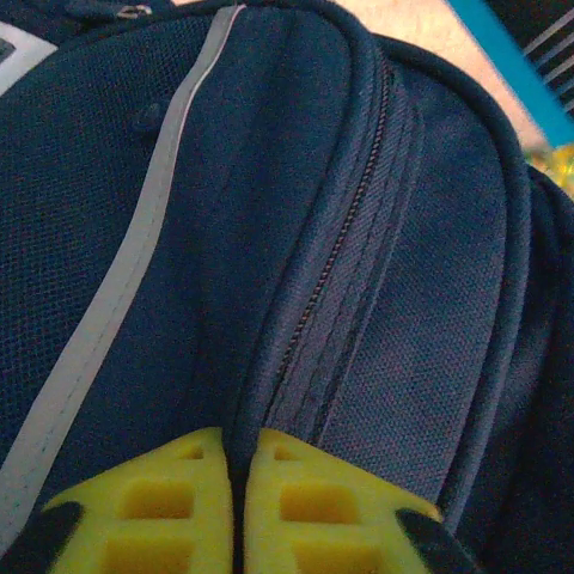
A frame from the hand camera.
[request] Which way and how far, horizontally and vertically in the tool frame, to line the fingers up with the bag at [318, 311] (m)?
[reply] right by 0.016 / up by 0.026
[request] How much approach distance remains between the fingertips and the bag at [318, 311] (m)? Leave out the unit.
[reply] 0.013
